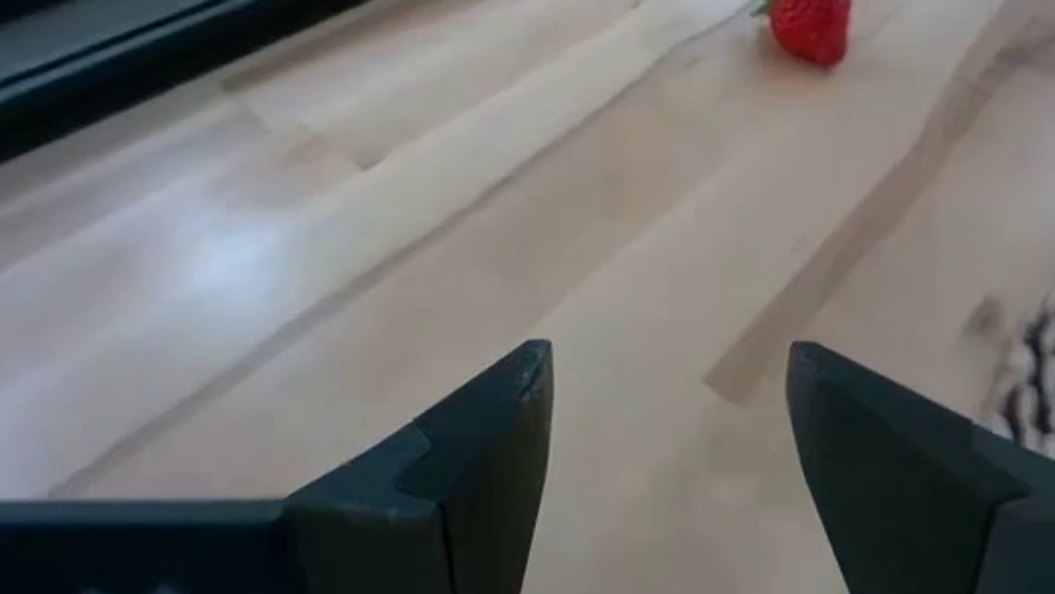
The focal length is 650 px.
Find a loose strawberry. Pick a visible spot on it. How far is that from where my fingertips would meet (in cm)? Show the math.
Where the fingertips would meet: pixel (673, 368), depth ≈ 11.0 cm
Loose strawberry: pixel (813, 13), depth ≈ 24.5 cm
Ahead = object depth - fingertip depth = 24.5 - 11.0 = 13.5 cm
Right of the fingertips ≈ 6.6 cm
Down from the fingertips ≈ -11.1 cm
Straight-line distance = √(ahead² + right² + down²) = √(13.5² + 6.6² + (-11.1)²) = 18.7 cm
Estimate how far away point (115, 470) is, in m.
0.149
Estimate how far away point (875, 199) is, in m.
0.207
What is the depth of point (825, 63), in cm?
25.5
